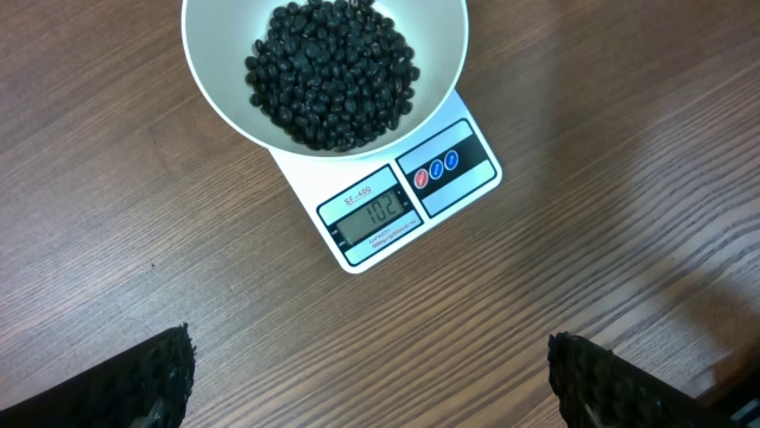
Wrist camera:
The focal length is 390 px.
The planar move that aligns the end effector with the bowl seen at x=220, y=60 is 0.104 metres left and 0.053 metres up.
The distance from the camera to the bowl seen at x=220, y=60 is 0.249 metres.
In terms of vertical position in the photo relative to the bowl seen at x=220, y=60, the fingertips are further down.
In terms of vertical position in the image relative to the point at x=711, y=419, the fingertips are further up.
